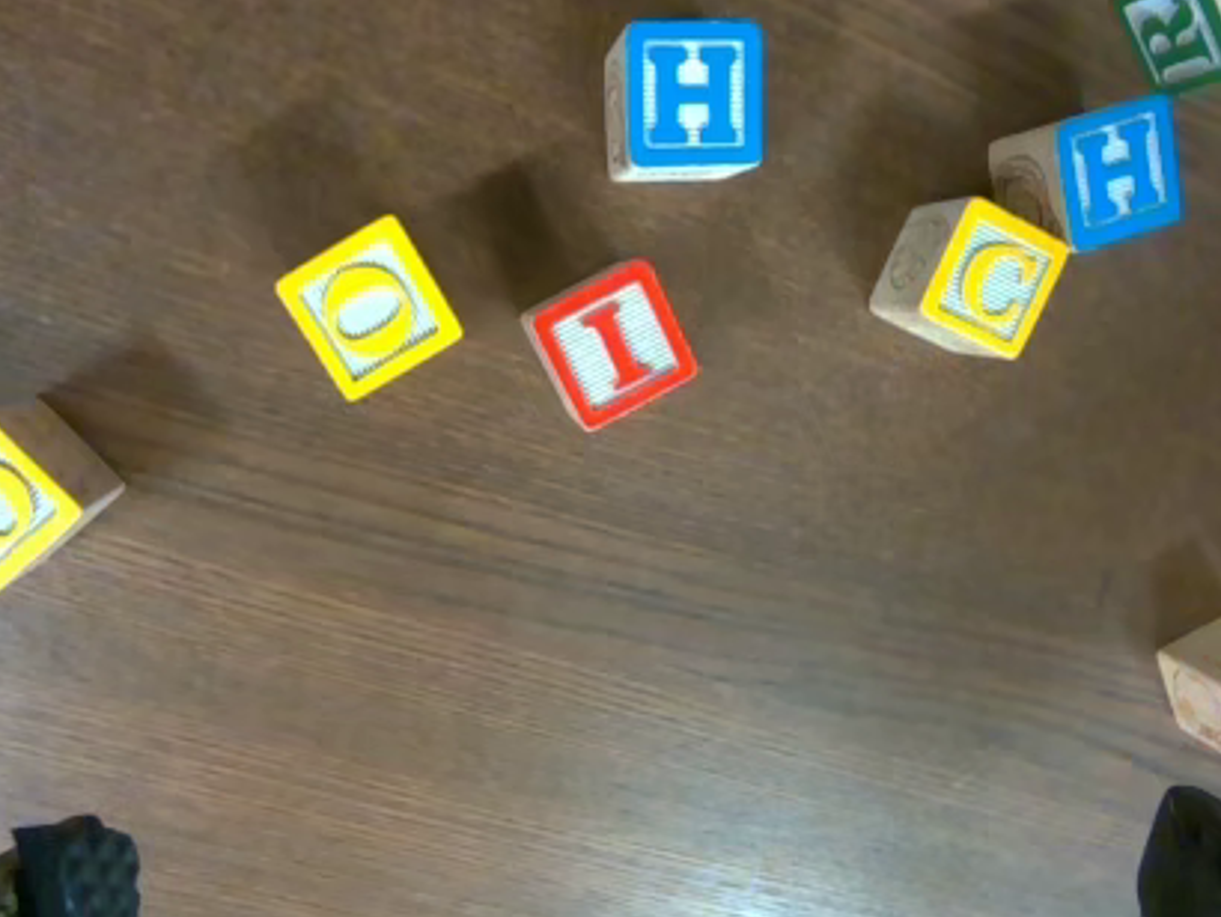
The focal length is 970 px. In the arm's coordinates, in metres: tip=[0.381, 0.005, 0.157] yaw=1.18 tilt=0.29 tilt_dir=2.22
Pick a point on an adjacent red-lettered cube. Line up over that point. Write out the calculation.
Adjacent red-lettered cube: at (603, 331)
Spot straight below the gripper: (508, 524)
Error right in the image ~ 0.020 m
Error up in the image ~ 0.051 m
Image right, in the arm's axes = (cos(yaw), sin(yaw)) = (cos(1.18), sin(1.18)) = (0.381, 0.925)
Image up, in the arm's axes = (-sin(yaw), cos(yaw)) = (-0.925, 0.381)
Move = error right * image right + error up * image up = 0.020 * (0.381, 0.925) + 0.051 * (-0.925, 0.381) = (-0.040, 0.038) m
New position = tip + move = (0.381, 0.005) + (-0.040, 0.038) = (0.341, 0.043) m
Length of the move = sqrt((-0.040)**2 + 0.038**2) = 0.055 m
Already lined up (within 0.02 m)? 0.055 >= 0.02, so no
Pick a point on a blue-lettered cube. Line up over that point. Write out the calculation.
Blue-lettered cube: at (1088, 180)
Spot straight below the gripper: (508, 524)
Error right in the image ~ 0.137 m
Error up in the image ~ 0.089 m
Image right, in the arm's axes = (cos(yaw), sin(yaw)) = (cos(1.18), sin(1.18)) = (0.381, 0.925)
Image up, in the arm's axes = (-sin(yaw), cos(yaw)) = (-0.925, 0.381)
Move = error right * image right + error up * image up = 0.137 * (0.381, 0.925) + 0.089 * (-0.925, 0.381) = (-0.030, 0.161) m
New position = tip + move = (0.381, 0.005) + (-0.030, 0.161) = (0.351, 0.166) m
Length of the move = sqrt((-0.030)**2 + 0.161**2) = 0.164 m
Already lined up (within 0.02 m)? 0.164 >= 0.02, so no
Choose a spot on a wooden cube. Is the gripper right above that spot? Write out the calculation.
Wooden cube: at (1, 492)
Spot straight below the gripper: (508, 524)
Error right in the image ~ -0.111 m
Error up in the image ~ 0.016 m
Image right, in the arm's axes = (cos(yaw), sin(yaw)) = (cos(1.18), sin(1.18)) = (0.381, 0.925)
Image up, in the arm's axes = (-sin(yaw), cos(yaw)) = (-0.925, 0.381)
Move = error right * image right + error up * image up = -0.111 * (0.381, 0.925) + 0.016 * (-0.925, 0.381) = (-0.057, -0.097) m
New position = tip + move = (0.381, 0.005) + (-0.057, -0.097) = (0.324, -0.092) m
Length of the move = sqrt((-0.057)**2 + (-0.097)**2) = 0.113 m
Lined up (within 0.02 m)? 0.113 >= 0.02, so no
